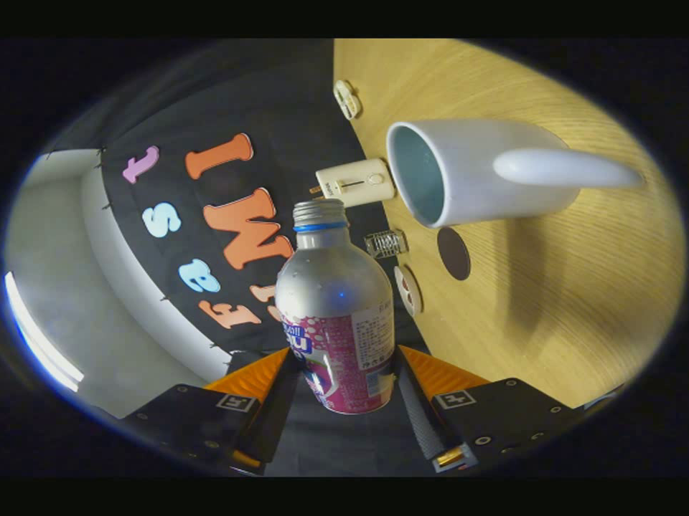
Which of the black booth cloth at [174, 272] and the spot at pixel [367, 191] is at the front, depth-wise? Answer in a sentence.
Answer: The spot at pixel [367, 191] sits closer.
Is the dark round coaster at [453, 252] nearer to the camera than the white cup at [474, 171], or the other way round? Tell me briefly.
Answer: The white cup.
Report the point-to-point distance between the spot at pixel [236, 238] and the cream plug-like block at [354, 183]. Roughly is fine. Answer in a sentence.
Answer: The distance is about 652 mm.
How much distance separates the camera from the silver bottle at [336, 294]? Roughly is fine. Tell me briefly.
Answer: Depth: 103 mm.
